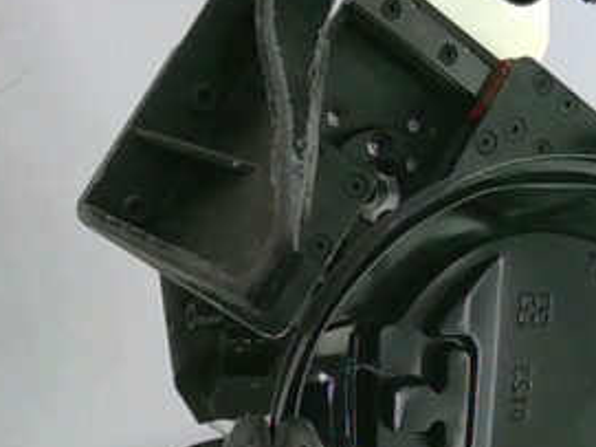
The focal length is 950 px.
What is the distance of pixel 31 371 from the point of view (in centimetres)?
83.5

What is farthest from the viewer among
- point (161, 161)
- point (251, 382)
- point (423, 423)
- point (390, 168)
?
point (251, 382)

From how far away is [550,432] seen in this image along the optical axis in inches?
6.27

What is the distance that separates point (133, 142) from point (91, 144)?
55.8 centimetres

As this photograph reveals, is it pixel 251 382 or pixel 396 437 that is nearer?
pixel 396 437

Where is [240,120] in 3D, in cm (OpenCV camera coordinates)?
(-1.3, -2.2, 21.2)

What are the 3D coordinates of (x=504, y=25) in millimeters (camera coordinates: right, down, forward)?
(59, -56, 279)

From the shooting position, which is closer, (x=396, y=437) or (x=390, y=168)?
(x=396, y=437)

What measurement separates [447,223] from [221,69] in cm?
9.3

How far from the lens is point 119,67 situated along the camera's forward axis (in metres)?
0.740

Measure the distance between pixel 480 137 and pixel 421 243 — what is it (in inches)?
4.38

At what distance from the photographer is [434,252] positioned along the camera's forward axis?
0.151 m

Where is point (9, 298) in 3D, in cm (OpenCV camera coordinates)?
(-24.6, 6.4, 80.5)

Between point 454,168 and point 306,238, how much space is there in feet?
0.146

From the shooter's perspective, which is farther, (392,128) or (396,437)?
(392,128)

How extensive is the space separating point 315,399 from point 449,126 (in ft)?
0.429

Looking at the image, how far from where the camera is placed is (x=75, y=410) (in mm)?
858

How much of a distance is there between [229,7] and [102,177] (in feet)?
0.161

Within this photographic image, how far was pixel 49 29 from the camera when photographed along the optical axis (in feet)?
2.370

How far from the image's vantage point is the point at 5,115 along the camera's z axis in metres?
0.743

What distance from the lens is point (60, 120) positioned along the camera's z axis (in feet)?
2.463

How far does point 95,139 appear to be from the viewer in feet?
2.493

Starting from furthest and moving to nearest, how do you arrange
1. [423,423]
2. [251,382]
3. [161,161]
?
[251,382] > [161,161] > [423,423]
